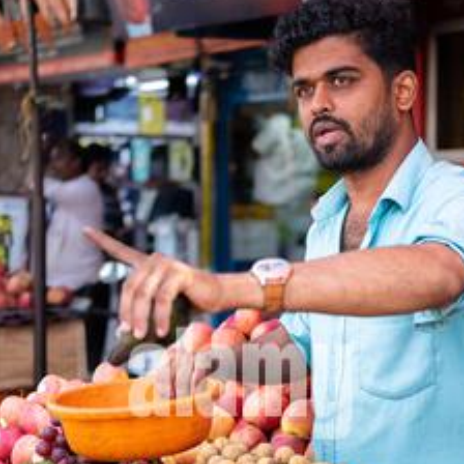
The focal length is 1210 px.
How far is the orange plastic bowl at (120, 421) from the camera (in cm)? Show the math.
Opposite edges: (54, 420), (210, 400)
True size ≈ 36.2 cm
Size in the image = √((210 − 54)² + (420 − 400)²) = 157 px
Distance from the camera = focal length × true size ÷ size in the image = 1210 × 36.2 ÷ 157 = 279.0 cm
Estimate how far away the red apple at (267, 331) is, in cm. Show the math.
Opposite edges: (250, 336), (280, 325)
True size ≈ 9.0 cm
Size in the image = √((280 − 250)² + (336 − 325)²) = 32 px
Distance from the camera = focal length × true size ÷ size in the image = 1210 × 9.0 ÷ 32 = 340.3 cm
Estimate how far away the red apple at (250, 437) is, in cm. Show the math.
Opposite edges: (234, 426), (265, 442)
True size ≈ 8.7 cm
Size in the image = √((265 − 234)² + (442 − 426)²) = 35 px
Distance from the camera = focal length × true size ÷ size in the image = 1210 × 8.7 ÷ 35 = 300.8 cm
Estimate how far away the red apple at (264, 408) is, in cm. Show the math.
Opposite edges: (242, 403), (288, 403)
True size ≈ 11.7 cm
Size in the image = 288 − 242 = 46 px
Distance from the camera = focal length × true size ÷ size in the image = 1210 × 11.7 ÷ 46 = 307.8 cm
